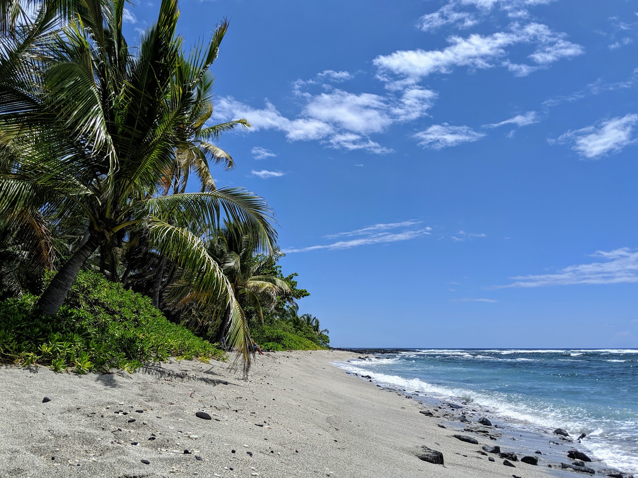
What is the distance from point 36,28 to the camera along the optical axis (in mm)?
6705

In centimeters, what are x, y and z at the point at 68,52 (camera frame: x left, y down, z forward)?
(390, -290, 618)

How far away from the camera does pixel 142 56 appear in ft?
22.5

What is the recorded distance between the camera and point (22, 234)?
825cm

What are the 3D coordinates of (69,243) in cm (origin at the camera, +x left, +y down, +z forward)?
(1206, 23, 1915)

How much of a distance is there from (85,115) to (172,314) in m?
15.3

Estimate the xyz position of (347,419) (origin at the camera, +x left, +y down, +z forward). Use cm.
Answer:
(-51, 323, 711)

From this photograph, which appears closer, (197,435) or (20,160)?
(197,435)

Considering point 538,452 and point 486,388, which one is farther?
point 486,388

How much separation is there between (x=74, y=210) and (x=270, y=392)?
4.99 metres

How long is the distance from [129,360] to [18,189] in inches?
131

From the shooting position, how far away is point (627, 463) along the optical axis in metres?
7.02

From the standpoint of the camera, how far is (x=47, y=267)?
8.77m

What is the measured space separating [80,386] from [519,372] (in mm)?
29383

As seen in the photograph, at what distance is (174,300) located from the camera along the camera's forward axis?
14.9 meters

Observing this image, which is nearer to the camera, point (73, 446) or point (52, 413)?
point (73, 446)

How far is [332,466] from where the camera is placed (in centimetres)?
419

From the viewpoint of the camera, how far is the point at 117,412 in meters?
4.32

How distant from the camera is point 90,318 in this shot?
7.88 metres

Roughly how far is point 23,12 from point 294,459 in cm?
798

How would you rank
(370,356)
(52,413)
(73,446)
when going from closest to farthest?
(73,446)
(52,413)
(370,356)

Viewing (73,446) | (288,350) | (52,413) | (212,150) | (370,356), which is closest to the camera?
(73,446)

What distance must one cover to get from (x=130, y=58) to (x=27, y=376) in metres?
5.35
